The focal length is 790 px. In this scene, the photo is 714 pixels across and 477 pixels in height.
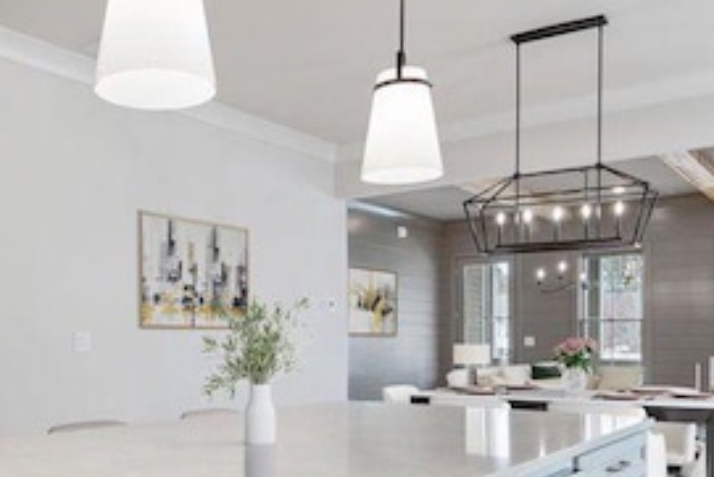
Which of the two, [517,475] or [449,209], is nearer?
[517,475]

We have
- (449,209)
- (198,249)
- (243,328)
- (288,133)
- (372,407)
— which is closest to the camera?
(243,328)

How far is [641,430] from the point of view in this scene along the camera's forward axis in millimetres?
2858

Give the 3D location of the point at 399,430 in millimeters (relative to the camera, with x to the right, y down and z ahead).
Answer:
(117, 596, 2462)

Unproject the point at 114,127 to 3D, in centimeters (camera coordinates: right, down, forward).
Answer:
(-155, -70, 494)

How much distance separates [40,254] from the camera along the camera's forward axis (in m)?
4.34

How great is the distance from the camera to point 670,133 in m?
5.89

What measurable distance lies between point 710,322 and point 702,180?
235cm

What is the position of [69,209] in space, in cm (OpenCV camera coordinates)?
(-172, -18, 455)

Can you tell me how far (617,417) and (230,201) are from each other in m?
3.64

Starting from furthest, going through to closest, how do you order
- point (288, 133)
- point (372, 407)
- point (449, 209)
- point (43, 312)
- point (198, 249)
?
point (449, 209), point (288, 133), point (198, 249), point (43, 312), point (372, 407)

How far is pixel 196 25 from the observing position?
164 centimetres

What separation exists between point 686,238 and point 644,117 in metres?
5.05

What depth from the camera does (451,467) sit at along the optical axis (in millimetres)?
1786

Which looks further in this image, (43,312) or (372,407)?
(43,312)

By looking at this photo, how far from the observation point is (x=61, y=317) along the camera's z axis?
14.5 ft

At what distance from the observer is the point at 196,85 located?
5.95ft

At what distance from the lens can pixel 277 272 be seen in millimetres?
6355

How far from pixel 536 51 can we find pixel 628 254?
639 cm

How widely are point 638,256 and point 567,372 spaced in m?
5.85

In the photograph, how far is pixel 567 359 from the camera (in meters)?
5.58

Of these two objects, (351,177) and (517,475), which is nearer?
(517,475)

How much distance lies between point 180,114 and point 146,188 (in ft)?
2.04
